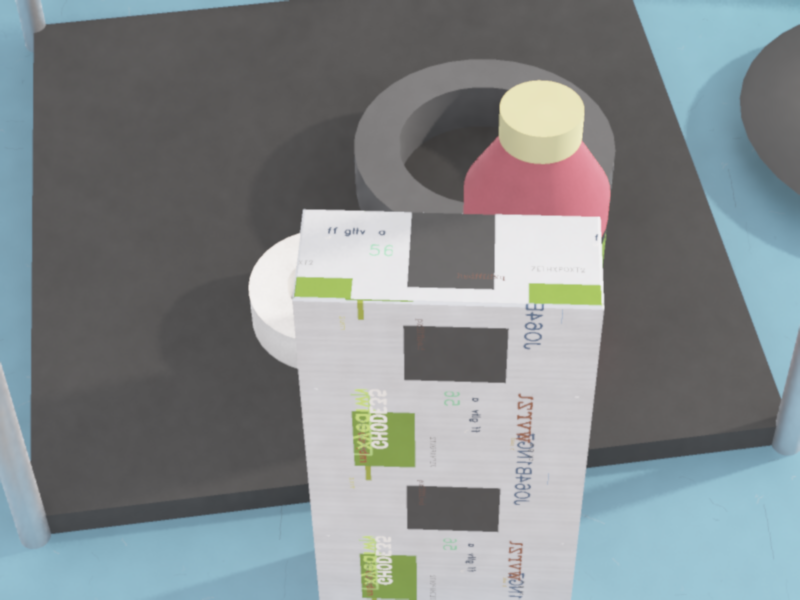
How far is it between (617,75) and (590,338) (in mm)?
343

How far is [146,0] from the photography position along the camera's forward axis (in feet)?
2.884

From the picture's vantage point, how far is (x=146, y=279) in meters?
0.730

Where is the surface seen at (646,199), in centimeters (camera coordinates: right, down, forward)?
(11.0, -4.5, 75.8)

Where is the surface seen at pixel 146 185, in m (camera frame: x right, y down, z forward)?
(-0.115, -0.052, 0.769)

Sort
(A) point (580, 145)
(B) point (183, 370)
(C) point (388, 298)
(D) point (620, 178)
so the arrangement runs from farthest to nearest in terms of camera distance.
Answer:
(D) point (620, 178)
(B) point (183, 370)
(A) point (580, 145)
(C) point (388, 298)

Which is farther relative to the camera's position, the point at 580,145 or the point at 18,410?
the point at 18,410

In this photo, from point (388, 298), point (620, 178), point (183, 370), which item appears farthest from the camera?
point (620, 178)

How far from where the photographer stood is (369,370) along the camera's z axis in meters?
0.513

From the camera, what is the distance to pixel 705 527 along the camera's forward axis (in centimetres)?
65.6

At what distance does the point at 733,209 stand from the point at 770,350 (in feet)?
0.276

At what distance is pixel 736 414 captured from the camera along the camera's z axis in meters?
0.677

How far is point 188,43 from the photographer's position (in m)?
0.836

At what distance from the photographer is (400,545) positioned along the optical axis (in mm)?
583

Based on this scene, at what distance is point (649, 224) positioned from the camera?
74.8cm

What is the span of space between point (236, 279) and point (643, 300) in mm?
174

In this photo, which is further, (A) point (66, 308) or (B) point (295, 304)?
(A) point (66, 308)

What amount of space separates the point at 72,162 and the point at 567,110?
0.902ft

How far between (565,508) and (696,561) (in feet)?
0.349

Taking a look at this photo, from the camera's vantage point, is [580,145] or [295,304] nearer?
[295,304]

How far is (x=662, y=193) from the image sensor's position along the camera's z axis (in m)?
0.761

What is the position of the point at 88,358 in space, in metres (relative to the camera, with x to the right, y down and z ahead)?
(-0.129, 0.024, 0.701)

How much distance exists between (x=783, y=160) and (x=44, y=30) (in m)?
0.366
